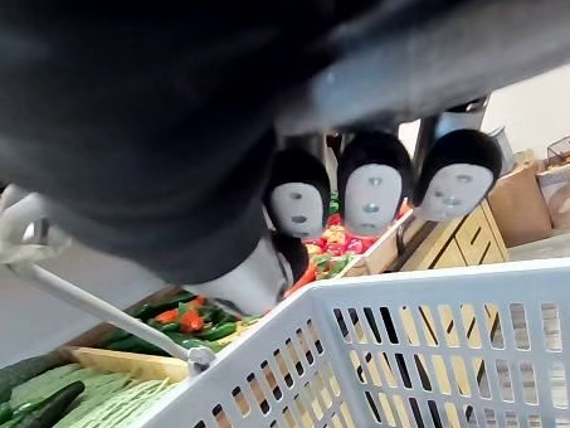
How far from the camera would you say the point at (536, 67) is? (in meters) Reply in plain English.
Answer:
The point at (536, 67) has a depth from the camera of 0.067 m.
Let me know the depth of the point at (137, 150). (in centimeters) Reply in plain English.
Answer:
Measured from the camera, the point at (137, 150) is 5.4 cm away.
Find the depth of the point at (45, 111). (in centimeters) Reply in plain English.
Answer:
The point at (45, 111) has a depth from the camera of 4.9 cm.
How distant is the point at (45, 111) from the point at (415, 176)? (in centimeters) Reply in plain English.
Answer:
A string stretched from the point at (415, 176) to the point at (45, 111) would measure 8.1 cm.
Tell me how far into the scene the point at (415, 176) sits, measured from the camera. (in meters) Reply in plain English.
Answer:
In camera coordinates, the point at (415, 176) has a depth of 0.099 m.
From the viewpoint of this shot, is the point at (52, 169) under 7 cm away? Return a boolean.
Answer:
true
